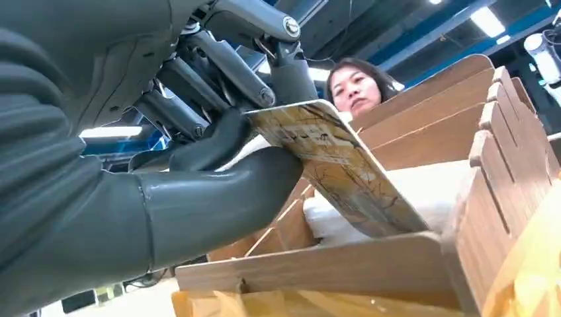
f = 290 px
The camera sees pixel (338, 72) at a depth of 87.0 centimeters.
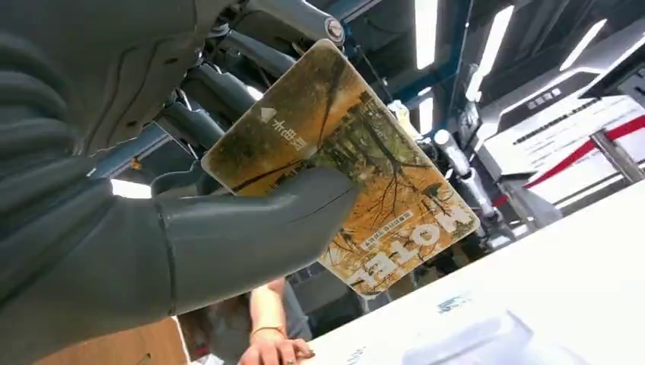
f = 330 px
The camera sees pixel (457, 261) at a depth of 157.6 centimeters.
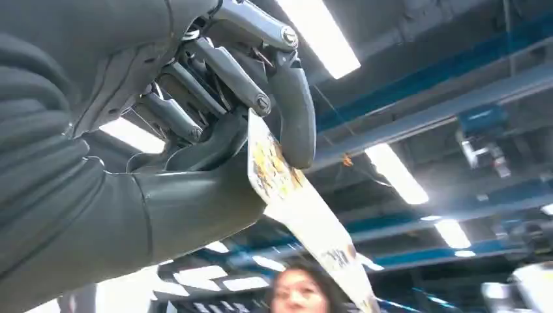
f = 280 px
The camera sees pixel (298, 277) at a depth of 76.0 centimeters.
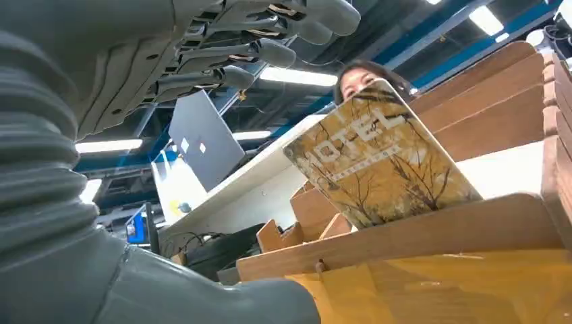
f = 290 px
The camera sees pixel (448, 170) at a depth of 9.3 centimeters.
